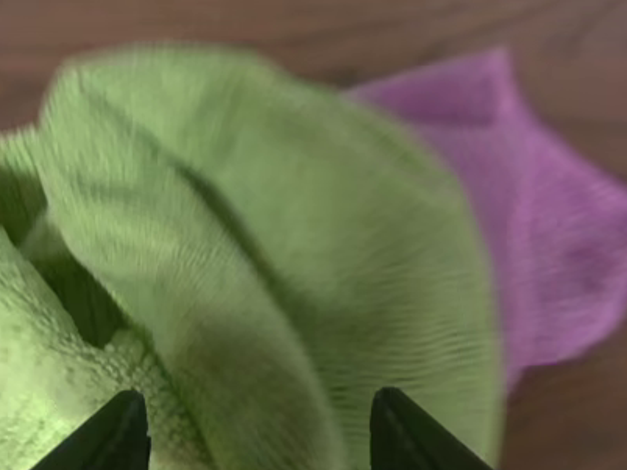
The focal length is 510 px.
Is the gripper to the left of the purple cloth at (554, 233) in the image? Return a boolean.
true
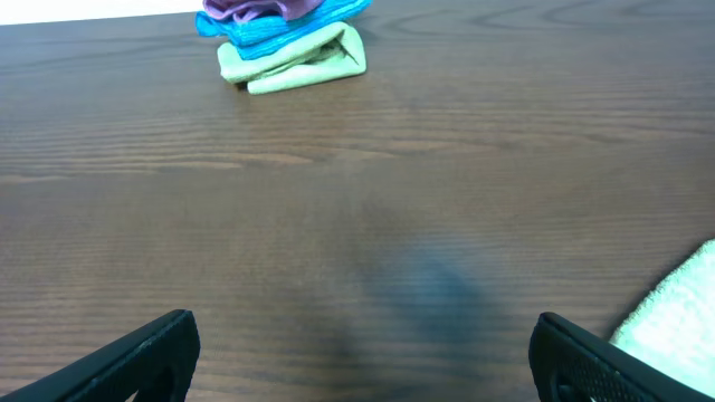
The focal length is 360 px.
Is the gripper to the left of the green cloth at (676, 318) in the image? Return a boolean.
true
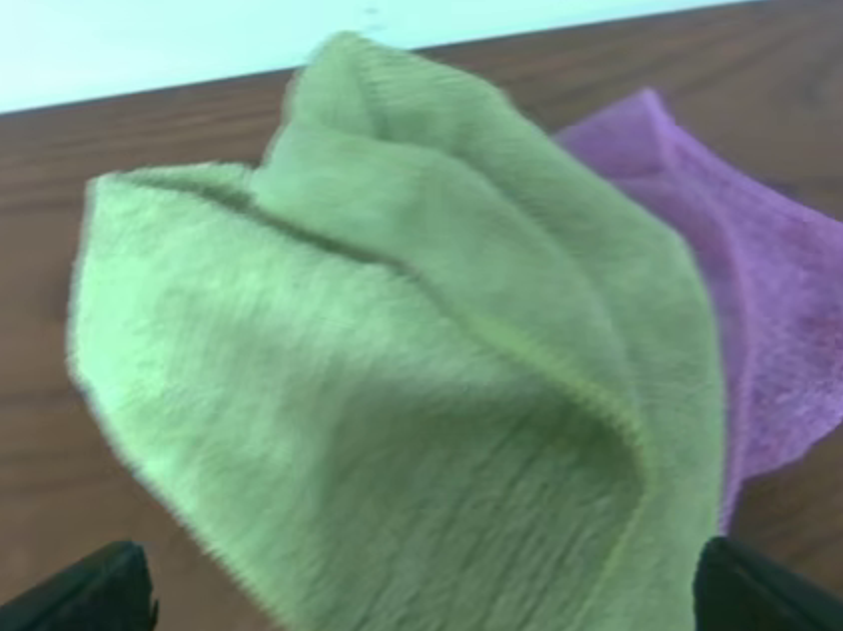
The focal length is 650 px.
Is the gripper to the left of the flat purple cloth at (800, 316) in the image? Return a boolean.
true
